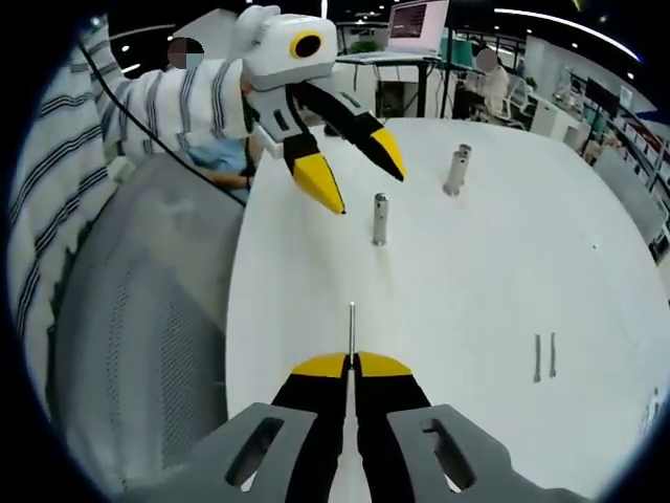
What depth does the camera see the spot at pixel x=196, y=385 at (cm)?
It's about 15.8 cm away.
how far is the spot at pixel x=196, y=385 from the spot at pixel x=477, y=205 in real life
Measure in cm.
Roughly 41.3 cm in a straight line.
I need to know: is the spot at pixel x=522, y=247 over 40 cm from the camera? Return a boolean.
false
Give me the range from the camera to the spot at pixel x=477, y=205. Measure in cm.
About 27.3 cm from the camera.
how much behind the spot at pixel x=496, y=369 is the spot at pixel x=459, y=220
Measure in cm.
10.8 cm.
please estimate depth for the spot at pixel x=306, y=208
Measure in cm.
Maybe 29.0 cm.
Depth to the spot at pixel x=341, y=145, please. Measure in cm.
Somewhere near 39.6 cm.
